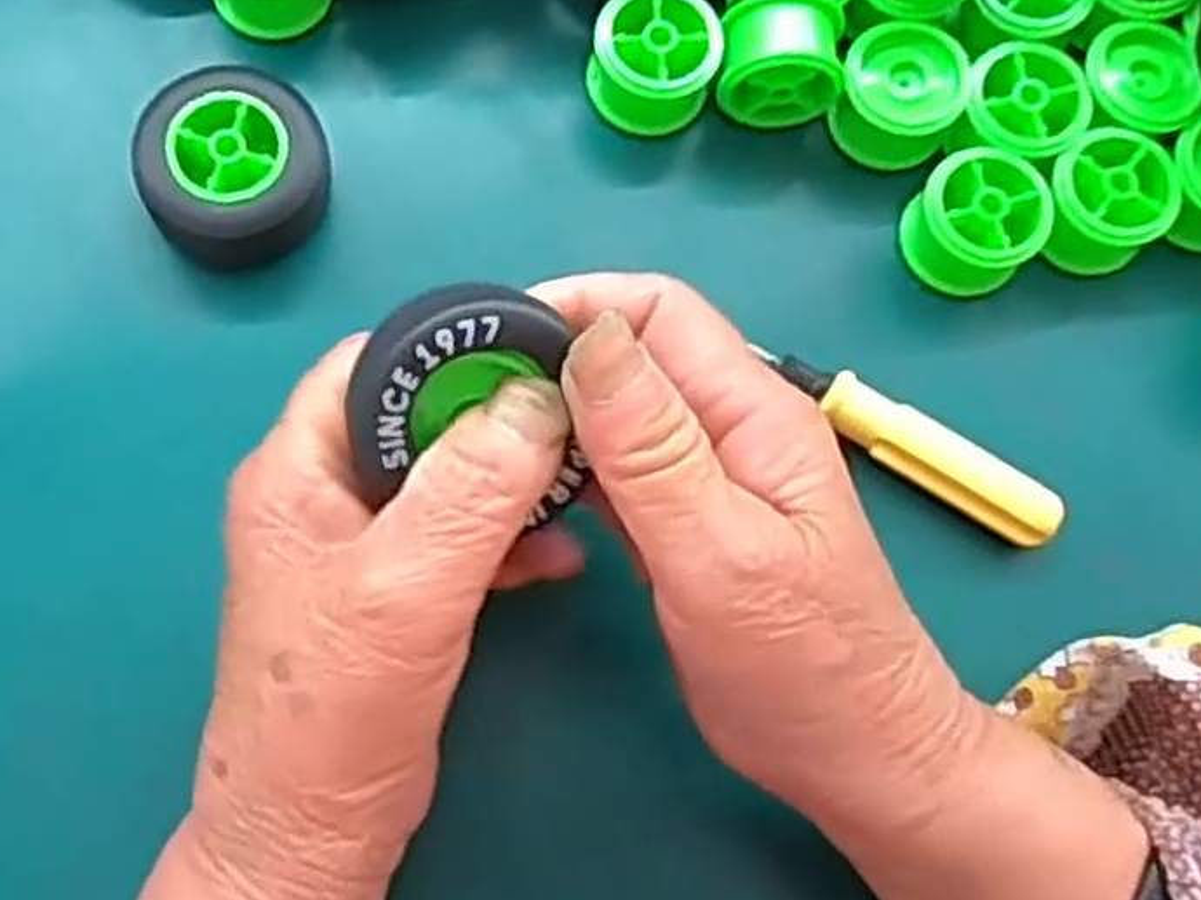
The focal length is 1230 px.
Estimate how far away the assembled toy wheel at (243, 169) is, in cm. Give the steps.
Opposite edges: (231, 66), (231, 272)
Real size ≈ 5.5 cm
Apparent size = 272 - 66 = 206 px
Distance = focal length × real size / apparent size = 1230 × 5.5 / 206 = 32.8 cm
